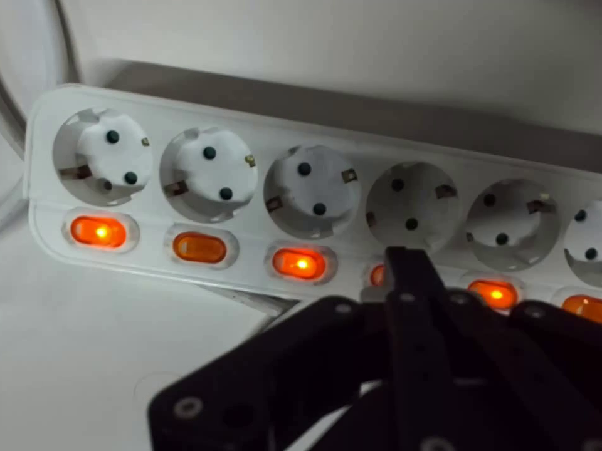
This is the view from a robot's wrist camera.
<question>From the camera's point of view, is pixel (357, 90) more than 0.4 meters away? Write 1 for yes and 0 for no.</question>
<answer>0</answer>
